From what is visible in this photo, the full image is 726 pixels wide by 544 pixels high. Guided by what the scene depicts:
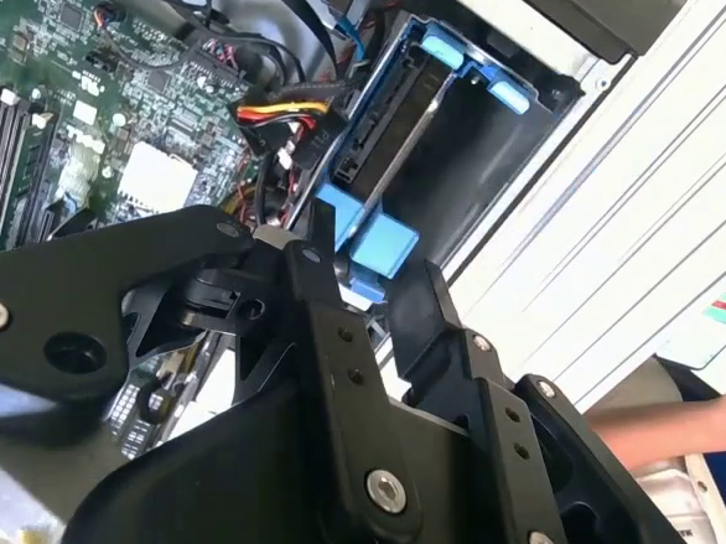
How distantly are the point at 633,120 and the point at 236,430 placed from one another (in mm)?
375

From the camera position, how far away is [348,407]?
0.074m

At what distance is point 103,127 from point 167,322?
0.953ft

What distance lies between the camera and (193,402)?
26.2 cm

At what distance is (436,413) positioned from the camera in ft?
0.358

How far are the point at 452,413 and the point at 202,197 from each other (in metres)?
0.296

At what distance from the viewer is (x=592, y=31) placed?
0.166 meters

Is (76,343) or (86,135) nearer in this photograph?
(76,343)

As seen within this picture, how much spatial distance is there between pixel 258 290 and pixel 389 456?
47 millimetres

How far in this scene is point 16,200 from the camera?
0.335m

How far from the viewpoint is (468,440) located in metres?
0.092

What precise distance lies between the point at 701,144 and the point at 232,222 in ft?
1.251

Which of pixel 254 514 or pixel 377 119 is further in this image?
pixel 377 119

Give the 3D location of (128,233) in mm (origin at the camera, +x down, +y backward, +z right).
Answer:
(-7, -88, -43)

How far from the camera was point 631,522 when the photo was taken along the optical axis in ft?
0.280

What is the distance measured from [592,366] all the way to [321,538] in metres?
0.465

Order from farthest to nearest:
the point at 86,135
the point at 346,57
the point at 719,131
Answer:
the point at 719,131
the point at 86,135
the point at 346,57

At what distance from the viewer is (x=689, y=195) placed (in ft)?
1.242

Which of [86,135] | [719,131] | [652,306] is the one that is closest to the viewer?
[86,135]

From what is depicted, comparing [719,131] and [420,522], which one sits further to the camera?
[719,131]

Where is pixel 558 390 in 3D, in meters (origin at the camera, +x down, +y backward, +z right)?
(0.028, -0.117, 0.046)

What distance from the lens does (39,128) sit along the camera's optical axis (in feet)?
1.019

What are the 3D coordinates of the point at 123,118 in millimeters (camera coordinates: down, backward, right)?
(-102, -320, -159)
